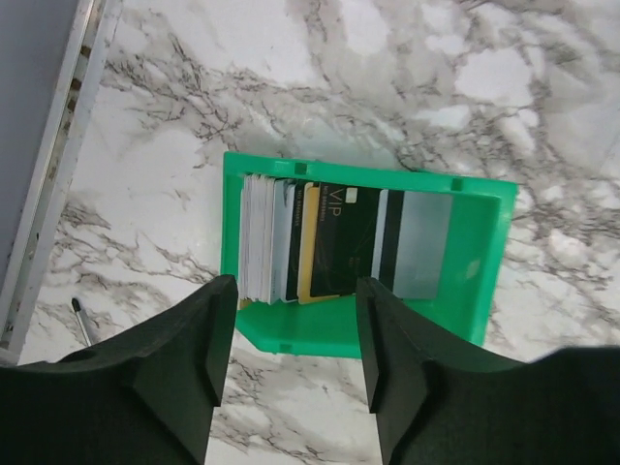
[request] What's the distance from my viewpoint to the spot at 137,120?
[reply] about 11.2 inches
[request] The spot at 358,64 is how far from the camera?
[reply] about 10.7 inches
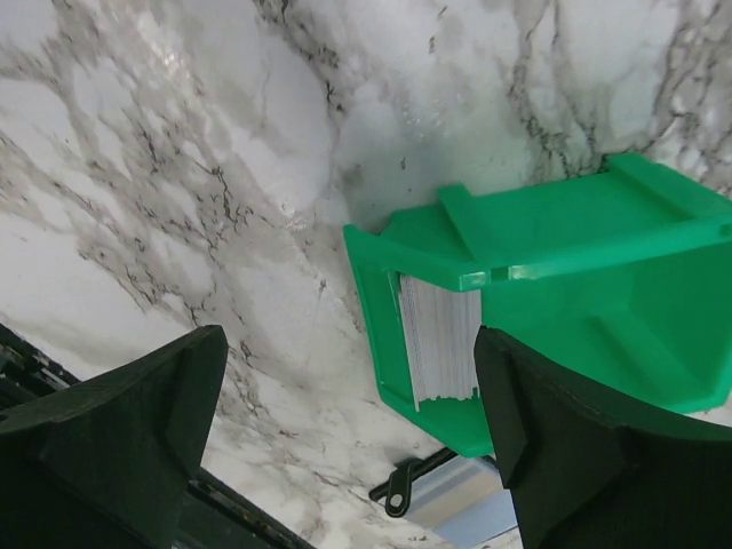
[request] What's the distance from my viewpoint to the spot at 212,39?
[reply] about 7.2 inches
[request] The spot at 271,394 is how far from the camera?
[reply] about 12.0 inches
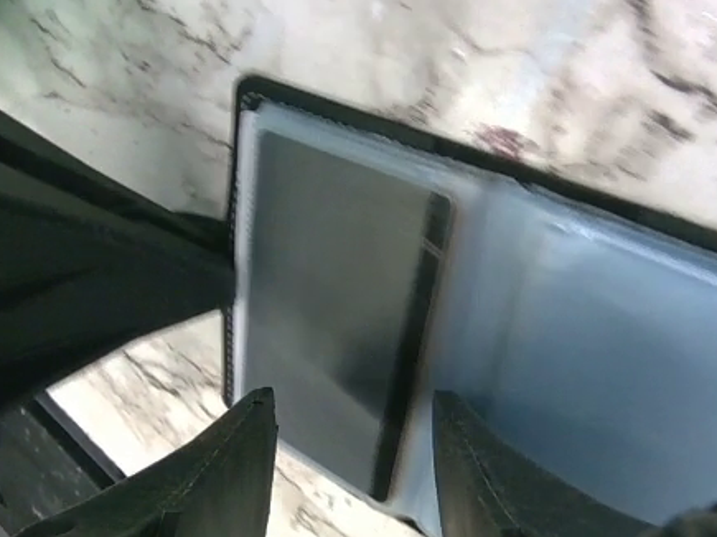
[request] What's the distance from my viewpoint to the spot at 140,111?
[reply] about 7.6 inches
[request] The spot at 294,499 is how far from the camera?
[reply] about 8.2 inches
